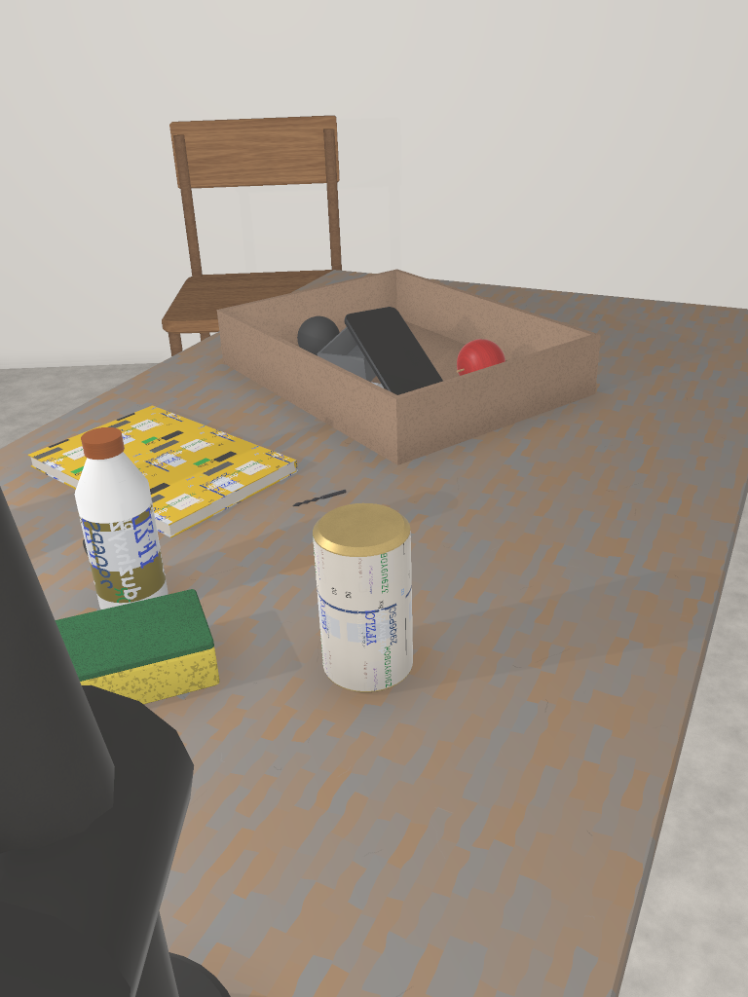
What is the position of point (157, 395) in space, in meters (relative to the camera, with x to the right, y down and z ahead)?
(-0.275, -0.130, 1.143)

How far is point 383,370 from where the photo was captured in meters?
1.060

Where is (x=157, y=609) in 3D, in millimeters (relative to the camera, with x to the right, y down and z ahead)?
(-161, 82, 670)

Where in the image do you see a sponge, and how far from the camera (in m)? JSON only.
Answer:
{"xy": [144, 647], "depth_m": 0.630}

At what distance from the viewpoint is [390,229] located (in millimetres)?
2987

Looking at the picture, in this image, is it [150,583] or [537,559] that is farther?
[537,559]

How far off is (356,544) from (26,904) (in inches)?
13.49

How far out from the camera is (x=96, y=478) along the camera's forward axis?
678 millimetres

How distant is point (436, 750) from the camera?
589 mm

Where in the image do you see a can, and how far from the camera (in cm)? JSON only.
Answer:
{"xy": [364, 596], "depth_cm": 59.5}

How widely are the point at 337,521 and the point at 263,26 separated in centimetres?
254.2

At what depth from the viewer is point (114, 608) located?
673 mm

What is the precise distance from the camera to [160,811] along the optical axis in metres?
0.326

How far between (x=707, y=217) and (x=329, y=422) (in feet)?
7.913

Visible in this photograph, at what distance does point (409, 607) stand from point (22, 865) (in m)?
0.376

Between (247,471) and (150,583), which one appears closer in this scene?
(150,583)

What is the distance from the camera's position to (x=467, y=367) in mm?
1088

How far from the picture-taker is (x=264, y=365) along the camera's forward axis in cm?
113.6

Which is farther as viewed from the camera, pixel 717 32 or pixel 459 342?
pixel 717 32
